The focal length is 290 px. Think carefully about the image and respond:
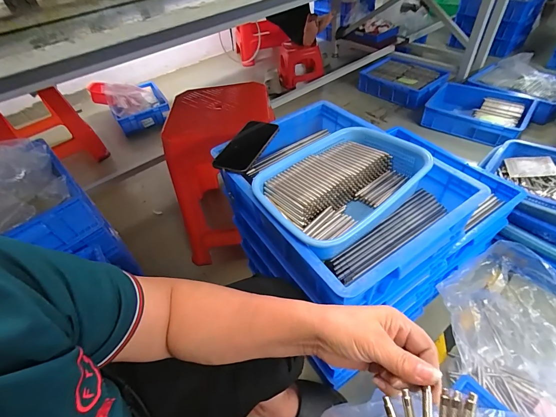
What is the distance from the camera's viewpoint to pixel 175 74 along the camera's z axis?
6.931 feet

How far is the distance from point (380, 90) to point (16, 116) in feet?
6.699

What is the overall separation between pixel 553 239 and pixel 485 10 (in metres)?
1.307

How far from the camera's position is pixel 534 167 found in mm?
842

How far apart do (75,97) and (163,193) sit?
961mm

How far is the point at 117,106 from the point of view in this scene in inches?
59.01

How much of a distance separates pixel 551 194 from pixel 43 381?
1069 millimetres

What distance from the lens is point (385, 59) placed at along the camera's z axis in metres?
1.825

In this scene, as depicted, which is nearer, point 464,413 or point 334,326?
point 464,413

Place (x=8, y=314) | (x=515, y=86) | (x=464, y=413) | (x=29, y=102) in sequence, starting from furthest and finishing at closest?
1. (x=29, y=102)
2. (x=515, y=86)
3. (x=464, y=413)
4. (x=8, y=314)

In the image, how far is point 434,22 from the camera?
2.113 meters

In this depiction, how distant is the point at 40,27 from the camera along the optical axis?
0.471 m

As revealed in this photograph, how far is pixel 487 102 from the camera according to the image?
4.632 feet

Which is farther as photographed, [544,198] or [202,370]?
[544,198]

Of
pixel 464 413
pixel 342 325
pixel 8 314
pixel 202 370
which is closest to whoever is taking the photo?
pixel 8 314

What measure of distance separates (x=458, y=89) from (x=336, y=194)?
1.384m

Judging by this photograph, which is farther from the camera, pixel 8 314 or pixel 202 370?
pixel 202 370

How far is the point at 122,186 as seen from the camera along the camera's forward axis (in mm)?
1396

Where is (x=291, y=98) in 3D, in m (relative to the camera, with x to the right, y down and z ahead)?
(0.073, -0.586, 1.553)

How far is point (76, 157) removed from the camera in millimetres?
1392

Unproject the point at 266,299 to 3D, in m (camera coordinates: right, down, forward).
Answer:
(-0.013, 0.108, 0.343)

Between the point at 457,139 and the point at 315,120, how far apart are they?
1036 mm

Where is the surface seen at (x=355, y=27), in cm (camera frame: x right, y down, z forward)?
(53.0, -124.4, 199.6)
